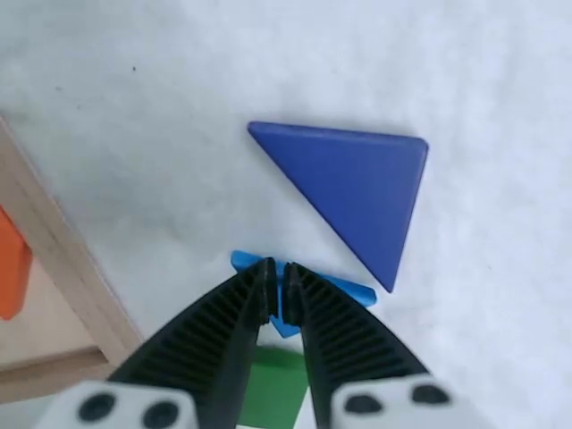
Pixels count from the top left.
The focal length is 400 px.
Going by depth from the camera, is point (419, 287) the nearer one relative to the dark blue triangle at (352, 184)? No
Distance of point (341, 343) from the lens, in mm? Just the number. 92
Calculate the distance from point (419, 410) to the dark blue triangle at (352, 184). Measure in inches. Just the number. 2.2
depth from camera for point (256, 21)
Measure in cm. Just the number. 9.6
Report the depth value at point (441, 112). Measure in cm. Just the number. 10.3
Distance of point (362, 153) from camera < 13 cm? Yes
